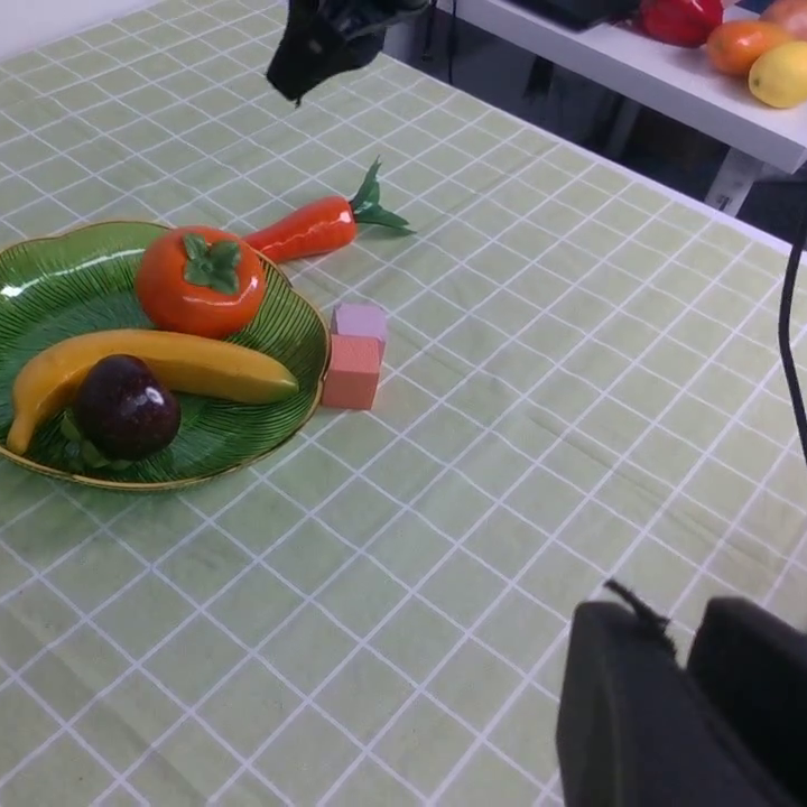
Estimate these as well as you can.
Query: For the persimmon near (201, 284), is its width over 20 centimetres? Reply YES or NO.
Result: NO.
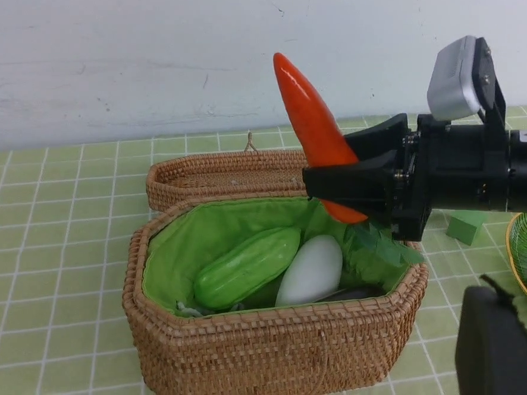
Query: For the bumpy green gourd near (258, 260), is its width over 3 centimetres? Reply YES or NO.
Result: YES.
